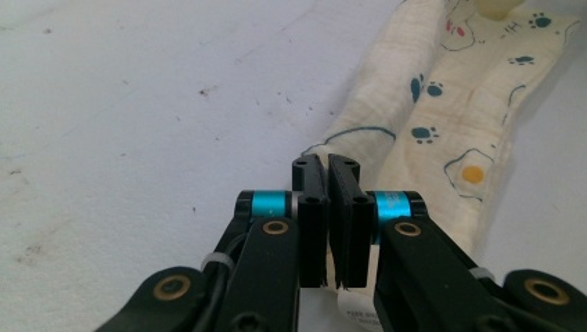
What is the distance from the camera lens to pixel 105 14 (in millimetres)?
262

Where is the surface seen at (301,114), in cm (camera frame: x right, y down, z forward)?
(0.6, -3.4, 19.7)

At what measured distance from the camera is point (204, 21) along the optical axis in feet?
0.852

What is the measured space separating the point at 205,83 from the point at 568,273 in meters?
0.232

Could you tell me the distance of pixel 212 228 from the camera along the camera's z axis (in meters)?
0.149

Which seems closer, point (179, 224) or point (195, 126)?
point (179, 224)

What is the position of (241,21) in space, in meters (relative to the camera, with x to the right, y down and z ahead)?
(-0.044, -0.126, 0.262)

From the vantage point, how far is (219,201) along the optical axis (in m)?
0.158

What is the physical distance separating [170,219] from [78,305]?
1.99 inches

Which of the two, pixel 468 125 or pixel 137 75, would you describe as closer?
pixel 468 125

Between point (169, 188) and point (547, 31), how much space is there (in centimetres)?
31.2

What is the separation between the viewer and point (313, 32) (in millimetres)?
255

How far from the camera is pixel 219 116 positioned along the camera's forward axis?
0.194m

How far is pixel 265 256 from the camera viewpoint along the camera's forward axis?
0.061m

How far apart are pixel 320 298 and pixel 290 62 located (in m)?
0.169

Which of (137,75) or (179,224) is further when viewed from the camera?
(137,75)

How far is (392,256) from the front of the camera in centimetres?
6.5
